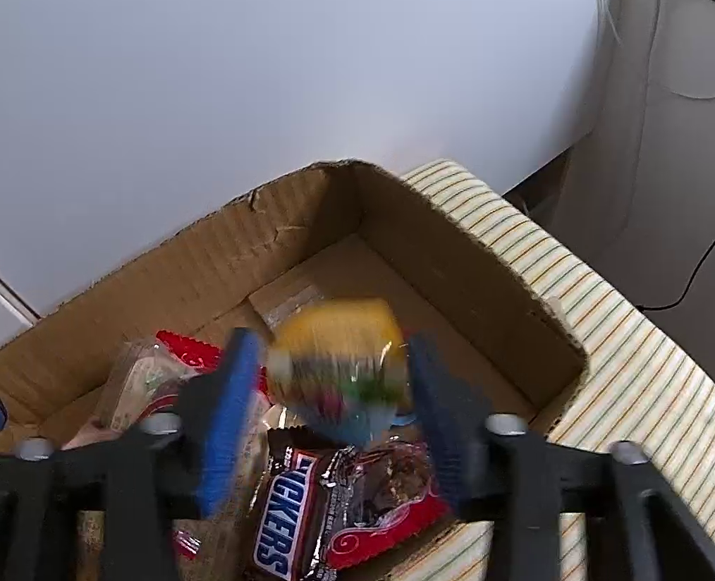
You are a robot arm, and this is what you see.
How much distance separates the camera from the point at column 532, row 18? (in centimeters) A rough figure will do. ~29 cm
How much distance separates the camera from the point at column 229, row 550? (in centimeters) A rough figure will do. ~14 cm
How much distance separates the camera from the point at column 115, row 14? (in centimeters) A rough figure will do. ~13 cm
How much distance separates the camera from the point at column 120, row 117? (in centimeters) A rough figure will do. ~17 cm
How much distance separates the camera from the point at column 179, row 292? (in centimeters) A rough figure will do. ~21 cm
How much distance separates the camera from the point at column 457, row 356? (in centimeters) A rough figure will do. ~22 cm
